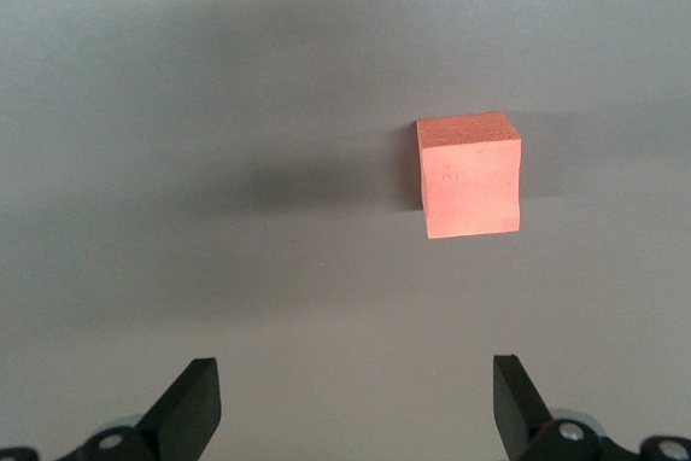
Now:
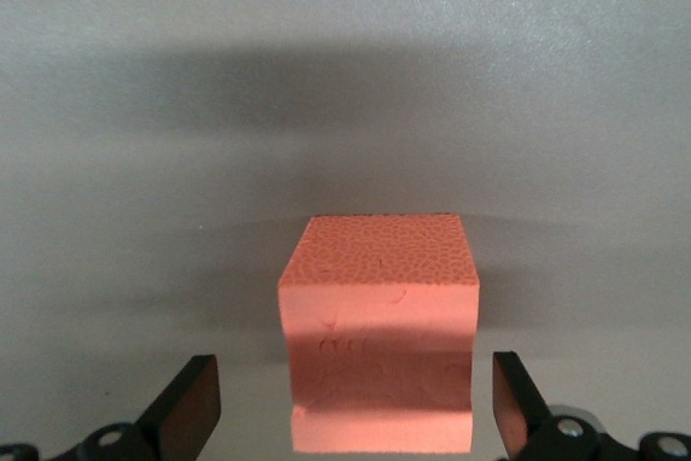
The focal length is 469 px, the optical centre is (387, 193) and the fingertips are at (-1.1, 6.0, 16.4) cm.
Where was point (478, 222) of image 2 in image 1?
[517, 114]
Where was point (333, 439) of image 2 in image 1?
[449, 229]
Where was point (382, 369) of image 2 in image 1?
[473, 189]
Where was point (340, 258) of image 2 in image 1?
[446, 136]
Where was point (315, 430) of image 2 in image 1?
[439, 224]
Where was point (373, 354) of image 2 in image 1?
[468, 181]
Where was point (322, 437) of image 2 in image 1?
[443, 228]
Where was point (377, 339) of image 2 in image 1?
[470, 172]
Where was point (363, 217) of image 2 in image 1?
[447, 118]
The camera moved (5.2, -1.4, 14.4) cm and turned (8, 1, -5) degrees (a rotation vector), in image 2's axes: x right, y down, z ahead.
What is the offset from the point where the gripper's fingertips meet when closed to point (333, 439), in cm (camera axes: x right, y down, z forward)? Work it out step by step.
In image 1: (449, 229)
Lens distortion: small
Corrected for the turn = (449, 229) rotated by (-8, -1, 5) degrees = (436, 301)
Disparity in y = 301 - 439 = -138 px
Pixels from centre = 301 - 193 = 108 px
Depth = (focal length × move down - pixels from centre × move ahead) / disparity = (469 × (-1.4) - 108 × 14.4) / (-138) = (-656.6 - 1555.2) / (-138) = -2211.8 / (-138) = 16.0 cm
Right of the camera = (x - centre x) × depth / focal length = (333 - 387) × 16.0 / 469 = -1.8 cm
Down from the camera = (y - centre y) × depth / focal length = (439 - 193) × 16.0 / 469 = 8.4 cm
Offset = (right, down, depth) - fingertips = (-1.8, 8.4, 16.0) - (-1.1, 6.0, 16.4) = (-0.7, 2.4, -0.4) cm
Between the fingers? no
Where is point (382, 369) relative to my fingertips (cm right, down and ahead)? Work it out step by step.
In image 1: (473, 189)
Lens distortion: small
Corrected for the turn = (473, 189) rotated by (-8, -1, 5) degrees = (463, 262)
Disparity in y = 262 - 369 = -107 px
Pixels from centre = 262 - 193 = 69 px
Depth = (focal length × move down - pixels from centre × move ahead) / disparity = (469 × (-1.4) - 69 × 14.4) / (-107) = (-656.6 - 993.6) / (-107) = -1650.2 / (-107) = 15.4 cm
Right of the camera = (x - centre x) × depth / focal length = (382 - 387) × 15.4 / 469 = -0.2 cm
Down from the camera = (y - centre y) × depth / focal length = (369 - 193) × 15.4 / 469 = 5.8 cm
Offset = (right, down, depth) - fingertips = (-0.2, 5.8, 15.4) - (-1.1, 6.0, 16.4) = (0.9, -0.2, -1.0) cm
Between the fingers? yes
